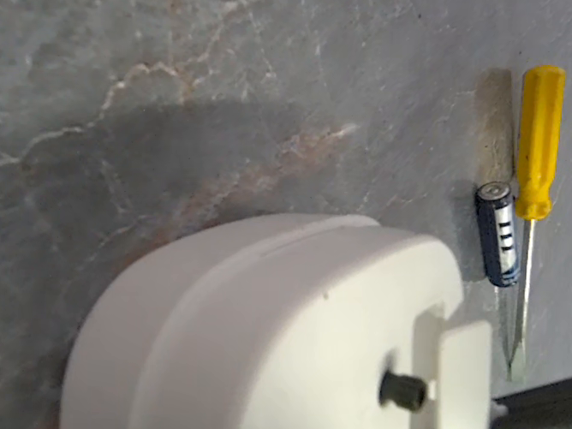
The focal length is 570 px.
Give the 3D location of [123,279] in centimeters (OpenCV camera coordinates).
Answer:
(-2.9, 1.1, 10.0)

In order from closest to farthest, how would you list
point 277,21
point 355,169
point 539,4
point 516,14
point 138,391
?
point 138,391 → point 277,21 → point 355,169 → point 516,14 → point 539,4

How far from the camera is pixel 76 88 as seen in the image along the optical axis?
0.304ft

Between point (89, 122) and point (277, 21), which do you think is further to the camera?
point (277, 21)

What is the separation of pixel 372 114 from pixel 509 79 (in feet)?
0.429

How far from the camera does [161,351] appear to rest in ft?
0.274

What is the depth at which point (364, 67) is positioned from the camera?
0.172 meters

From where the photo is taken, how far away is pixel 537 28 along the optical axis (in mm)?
312

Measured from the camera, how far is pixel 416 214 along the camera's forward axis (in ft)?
0.695

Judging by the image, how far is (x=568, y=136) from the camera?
0.400 m

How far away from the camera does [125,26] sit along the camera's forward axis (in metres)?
0.100

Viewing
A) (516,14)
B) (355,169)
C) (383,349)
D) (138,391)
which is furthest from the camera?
(516,14)

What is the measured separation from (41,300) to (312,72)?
88 mm

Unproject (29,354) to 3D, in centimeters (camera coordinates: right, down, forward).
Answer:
(-4.2, 2.1, 8.9)

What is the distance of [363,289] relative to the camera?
0.095m

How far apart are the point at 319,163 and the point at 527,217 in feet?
0.593

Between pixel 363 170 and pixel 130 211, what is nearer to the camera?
pixel 130 211

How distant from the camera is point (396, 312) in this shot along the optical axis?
0.345ft

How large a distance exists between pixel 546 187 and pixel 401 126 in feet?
0.440

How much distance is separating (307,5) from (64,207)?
8.2cm

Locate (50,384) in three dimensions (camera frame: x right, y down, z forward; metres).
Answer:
(-0.040, 0.027, 0.092)

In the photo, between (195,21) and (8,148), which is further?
(195,21)

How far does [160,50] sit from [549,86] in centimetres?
22.3
